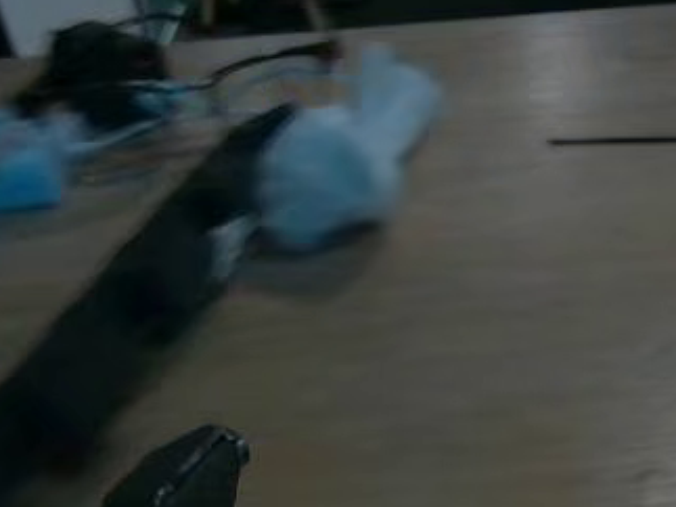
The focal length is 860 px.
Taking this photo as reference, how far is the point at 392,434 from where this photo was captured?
23.6 centimetres

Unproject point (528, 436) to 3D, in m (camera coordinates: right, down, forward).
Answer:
(0.053, 0.050, 0.230)

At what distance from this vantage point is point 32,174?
1.251ft

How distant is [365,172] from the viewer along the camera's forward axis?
0.310m

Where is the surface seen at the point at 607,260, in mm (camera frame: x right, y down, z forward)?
(96, 2, 296)

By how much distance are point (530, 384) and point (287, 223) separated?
0.112m

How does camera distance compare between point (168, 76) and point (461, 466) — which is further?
point (168, 76)

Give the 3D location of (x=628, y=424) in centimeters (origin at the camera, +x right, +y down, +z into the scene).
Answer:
(8.1, 4.7, 23.0)

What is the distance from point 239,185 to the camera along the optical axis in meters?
0.303

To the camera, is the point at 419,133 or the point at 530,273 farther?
the point at 419,133

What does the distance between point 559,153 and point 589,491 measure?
185 mm

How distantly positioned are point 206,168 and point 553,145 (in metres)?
0.152

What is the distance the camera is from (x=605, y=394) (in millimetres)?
241

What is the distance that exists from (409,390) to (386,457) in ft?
0.090

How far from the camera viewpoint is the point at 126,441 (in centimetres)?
25.5

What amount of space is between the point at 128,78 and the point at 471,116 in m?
0.160

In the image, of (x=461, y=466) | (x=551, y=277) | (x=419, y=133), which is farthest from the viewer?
(x=419, y=133)

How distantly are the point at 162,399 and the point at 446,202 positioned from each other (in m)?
0.135

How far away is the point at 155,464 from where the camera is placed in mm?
94

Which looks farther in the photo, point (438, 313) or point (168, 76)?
point (168, 76)

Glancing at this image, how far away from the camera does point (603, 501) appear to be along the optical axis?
0.682ft

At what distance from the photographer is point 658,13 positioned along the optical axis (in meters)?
0.488

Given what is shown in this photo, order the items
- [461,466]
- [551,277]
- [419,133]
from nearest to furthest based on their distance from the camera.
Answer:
[461,466] → [551,277] → [419,133]
